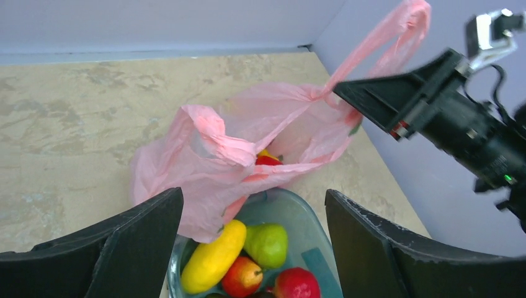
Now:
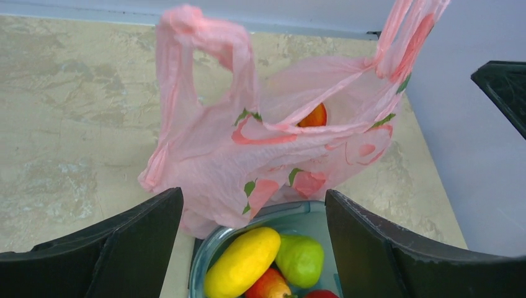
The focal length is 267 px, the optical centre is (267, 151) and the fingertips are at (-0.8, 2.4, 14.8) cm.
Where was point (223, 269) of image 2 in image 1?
[197, 261]
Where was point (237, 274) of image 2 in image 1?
[211, 262]
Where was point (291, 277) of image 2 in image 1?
[261, 259]
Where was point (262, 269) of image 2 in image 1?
[233, 256]
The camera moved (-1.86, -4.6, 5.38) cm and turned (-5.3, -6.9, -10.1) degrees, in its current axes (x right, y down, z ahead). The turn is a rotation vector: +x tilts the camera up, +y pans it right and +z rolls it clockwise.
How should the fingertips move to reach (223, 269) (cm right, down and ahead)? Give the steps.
Match in image 1: (197, 261)
Lens distortion: small
Without the rotation = (197, 261) rotated by (5.3, 6.9, 10.1) degrees = (217, 220)
Parallax in y = 220 - 269 = -49 px
Pixels from centre = 220 - 151 = 69 px
Depth = (focal length × move down - pixels from centre × move ahead) / parallax = (267 × (-4.6) - 69 × 5.38) / (-49) = (-1228.2 - 371.22) / (-49) = -1599.42 / (-49) = 32.6 cm
Right of the camera = (x - centre x) × depth / focal length = (223 - 267) × 32.6 / 267 = -5.4 cm
Down from the camera = (y - centre y) × depth / focal length = (269 - 151) × 32.6 / 267 = 14.4 cm
Offset = (right, down, depth) - fingertips = (-5.4, 14.4, 32.6) - (-0.8, 2.4, 14.8) = (-4.6, 12.0, 17.8) cm
Between the fingers? no
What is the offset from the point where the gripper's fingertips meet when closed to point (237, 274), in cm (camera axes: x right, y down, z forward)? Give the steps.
Match in image 1: (211, 262)
Lens distortion: small
Without the rotation = (211, 262) rotated by (5.3, 6.9, 10.1) degrees = (230, 224)
Parallax in y = 224 - 274 = -50 px
Pixels from centre = 224 - 151 = 73 px
Depth = (focal length × move down - pixels from centre × move ahead) / parallax = (267 × (-4.6) - 73 × 5.38) / (-50) = (-1228.2 - 392.74) / (-50) = -1620.94 / (-50) = 32.4 cm
Right of the camera = (x - centre x) × depth / focal length = (237 - 267) × 32.4 / 267 = -3.6 cm
Down from the camera = (y - centre y) × depth / focal length = (274 - 151) × 32.4 / 267 = 14.9 cm
Offset = (right, down, depth) - fingertips = (-3.6, 14.9, 32.4) - (-0.8, 2.4, 14.8) = (-2.8, 12.5, 17.6) cm
Between the fingers? no
